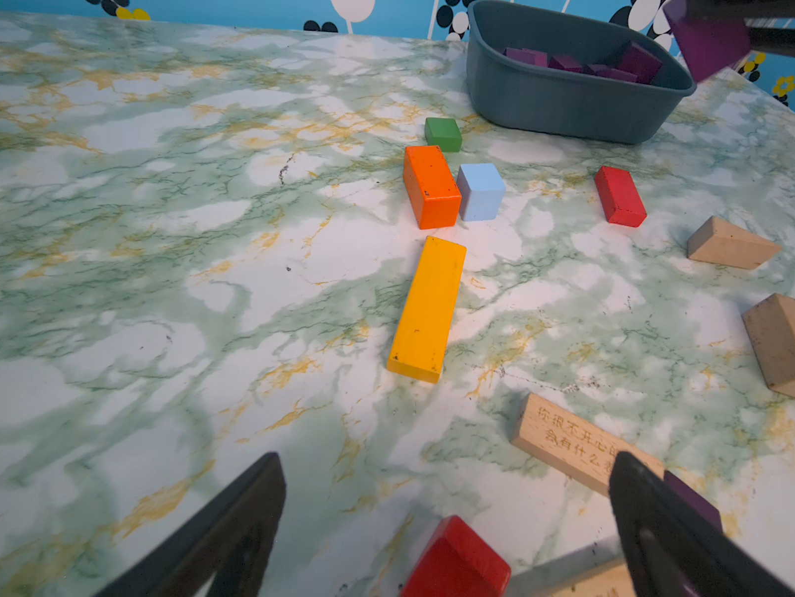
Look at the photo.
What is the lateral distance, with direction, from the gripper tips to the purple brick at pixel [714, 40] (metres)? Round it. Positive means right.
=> 0.16
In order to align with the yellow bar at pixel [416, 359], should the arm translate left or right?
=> left
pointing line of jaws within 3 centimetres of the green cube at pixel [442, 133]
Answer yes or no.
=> No
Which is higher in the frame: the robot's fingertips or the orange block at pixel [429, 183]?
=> The orange block at pixel [429, 183]
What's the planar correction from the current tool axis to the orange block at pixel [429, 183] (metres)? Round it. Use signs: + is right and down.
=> [-0.01, -0.04]
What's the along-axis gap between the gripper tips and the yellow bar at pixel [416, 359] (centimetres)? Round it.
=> 8
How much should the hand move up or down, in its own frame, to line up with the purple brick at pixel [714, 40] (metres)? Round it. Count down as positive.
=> -0.12
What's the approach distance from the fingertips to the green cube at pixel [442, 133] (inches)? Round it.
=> 11
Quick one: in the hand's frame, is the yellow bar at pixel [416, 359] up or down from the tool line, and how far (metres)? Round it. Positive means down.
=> 0.03
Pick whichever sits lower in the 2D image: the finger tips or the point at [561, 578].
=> The point at [561, 578]
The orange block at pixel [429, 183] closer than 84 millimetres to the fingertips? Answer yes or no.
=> No
